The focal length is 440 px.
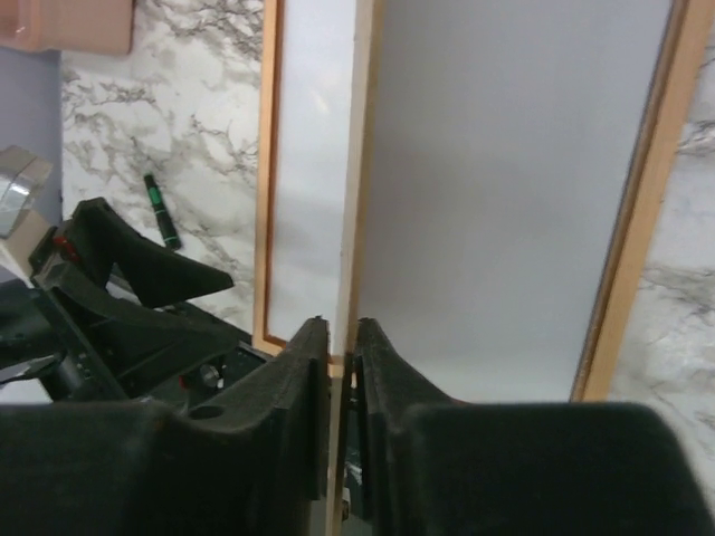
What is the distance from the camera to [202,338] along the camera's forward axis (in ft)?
0.988

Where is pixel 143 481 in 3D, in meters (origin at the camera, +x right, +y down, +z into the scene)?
(-0.017, 0.017, 0.034)

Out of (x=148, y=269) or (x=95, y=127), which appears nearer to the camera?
(x=148, y=269)

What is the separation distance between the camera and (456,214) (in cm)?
36.4

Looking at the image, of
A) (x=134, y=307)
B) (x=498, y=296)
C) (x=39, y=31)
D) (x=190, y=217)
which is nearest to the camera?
(x=134, y=307)

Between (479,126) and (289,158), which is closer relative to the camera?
(479,126)

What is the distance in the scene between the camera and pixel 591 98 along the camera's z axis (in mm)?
302

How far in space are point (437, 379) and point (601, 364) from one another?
0.137 m

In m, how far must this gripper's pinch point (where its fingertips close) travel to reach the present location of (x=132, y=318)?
0.177

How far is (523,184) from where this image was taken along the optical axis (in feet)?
1.099

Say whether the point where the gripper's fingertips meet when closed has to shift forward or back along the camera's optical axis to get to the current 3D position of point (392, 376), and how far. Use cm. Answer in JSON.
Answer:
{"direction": "back", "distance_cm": 5.7}

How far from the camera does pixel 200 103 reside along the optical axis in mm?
469

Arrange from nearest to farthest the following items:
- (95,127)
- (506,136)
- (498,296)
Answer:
(506,136) < (498,296) < (95,127)

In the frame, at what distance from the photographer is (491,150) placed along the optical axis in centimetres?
34.1

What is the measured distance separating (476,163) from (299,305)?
0.749ft

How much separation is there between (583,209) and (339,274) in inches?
8.69

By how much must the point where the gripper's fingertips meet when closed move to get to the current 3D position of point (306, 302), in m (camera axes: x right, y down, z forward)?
(-0.050, 0.013, 0.308)

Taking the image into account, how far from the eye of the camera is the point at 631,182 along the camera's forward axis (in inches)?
11.86

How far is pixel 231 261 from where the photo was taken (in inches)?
19.51

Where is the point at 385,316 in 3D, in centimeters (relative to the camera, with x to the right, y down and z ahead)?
(2.4, 4.4, 41.6)

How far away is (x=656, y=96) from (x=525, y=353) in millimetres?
206

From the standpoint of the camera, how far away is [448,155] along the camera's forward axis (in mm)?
357

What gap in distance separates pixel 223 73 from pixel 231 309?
257 millimetres

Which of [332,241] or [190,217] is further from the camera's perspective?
[190,217]

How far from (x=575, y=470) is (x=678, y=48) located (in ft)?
1.122

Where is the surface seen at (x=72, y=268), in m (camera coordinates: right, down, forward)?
(-0.167, -0.001, 0.251)

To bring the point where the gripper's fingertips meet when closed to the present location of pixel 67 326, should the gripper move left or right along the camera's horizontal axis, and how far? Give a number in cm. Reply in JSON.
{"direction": "left", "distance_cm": 16.4}
